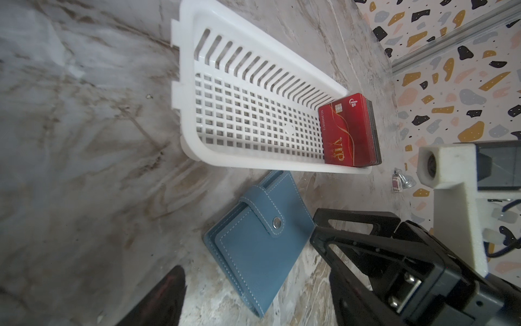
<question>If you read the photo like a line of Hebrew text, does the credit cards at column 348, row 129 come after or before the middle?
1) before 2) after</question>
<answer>1</answer>
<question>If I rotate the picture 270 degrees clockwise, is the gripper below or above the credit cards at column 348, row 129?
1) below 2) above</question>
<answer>1</answer>
